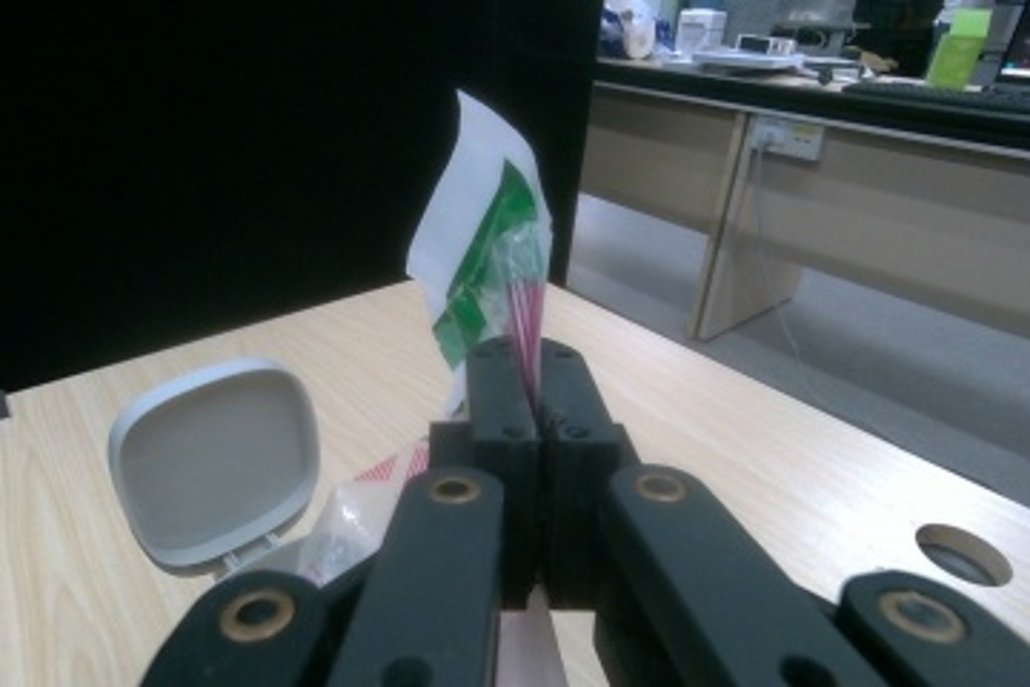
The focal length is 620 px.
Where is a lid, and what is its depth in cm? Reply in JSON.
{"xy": [213, 436], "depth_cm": 22.7}
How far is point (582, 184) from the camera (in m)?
2.05
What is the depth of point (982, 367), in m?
1.80
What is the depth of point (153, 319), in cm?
99.3
